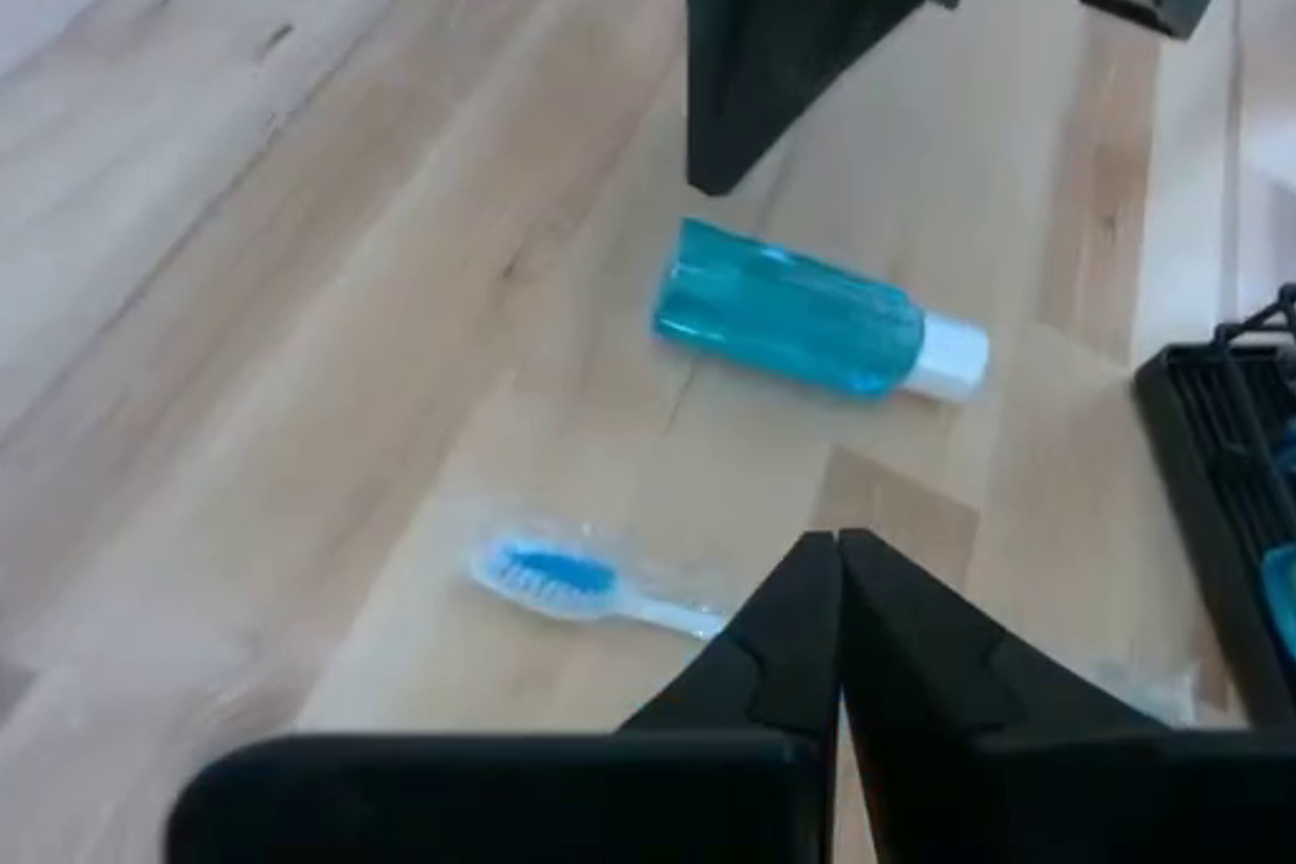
| the bottle at 822,324_width | 3.1cm |
| real distance the toothbrush at 557,582 to the white cap at 951,367 | 12.0cm |
| the white cap distance to camera | 22.5cm |
| larger camera distance the toothbrush or the bottle at 822,324 | The bottle |
| gripper opening for the white cap | 1.9cm |
